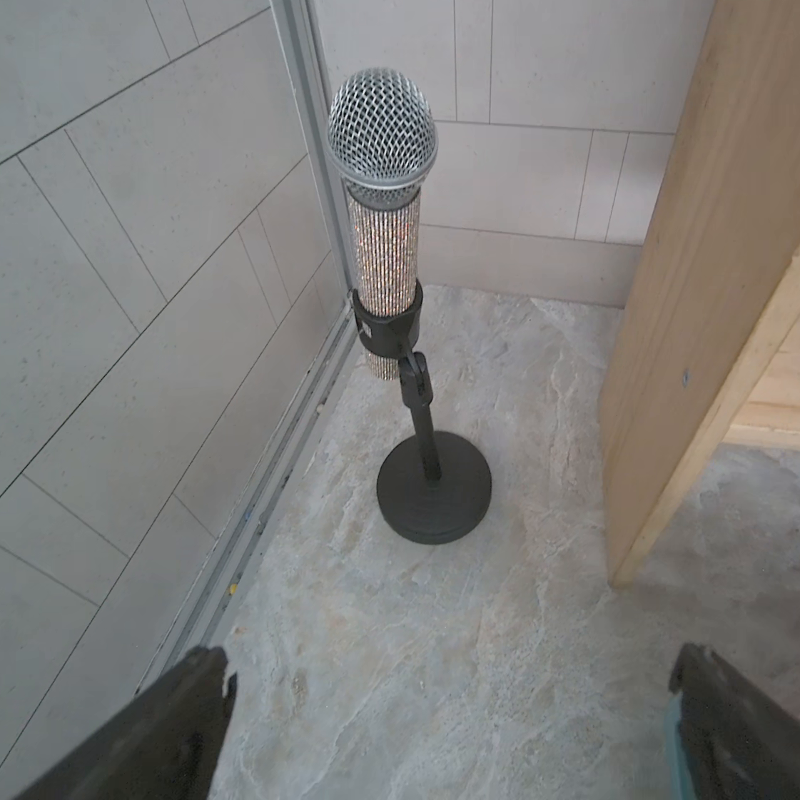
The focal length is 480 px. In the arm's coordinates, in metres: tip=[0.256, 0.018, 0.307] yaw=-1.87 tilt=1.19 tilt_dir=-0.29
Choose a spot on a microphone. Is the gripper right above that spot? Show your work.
Microphone: at (380, 135)
Spot straight below the gripper: (464, 794)
Offset right in the picture ≈ -0.034 m
Offset up in the picture ≈ 0.204 m
Picture right, in the arm's axes = (cos(yaw), sin(yaw)) = (cos(-1.87), sin(-1.87)) = (-0.295, -0.956)
Picture up, in the arm's axes = (-sin(yaw), cos(yaw)) = (0.956, -0.295)
Move = offset right × picture right + offset up × picture up = -0.034 × (-0.295, -0.956) + 0.204 × (0.956, -0.295) = (0.205, -0.028) m
New position = tip + move = (0.256, 0.018) + (0.205, -0.028) = (0.461, -0.010) m
Length of the move = √(0.205² + (-0.028)²) = 0.207 m
Lined up (within 0.02 m)? 0.207 ≥ 0.02, so no
